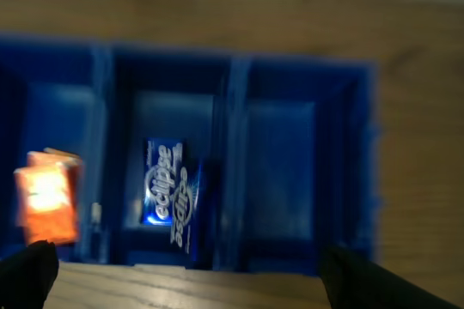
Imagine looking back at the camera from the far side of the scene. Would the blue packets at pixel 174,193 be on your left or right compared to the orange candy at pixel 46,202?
left
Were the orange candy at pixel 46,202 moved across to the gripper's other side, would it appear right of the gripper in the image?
yes
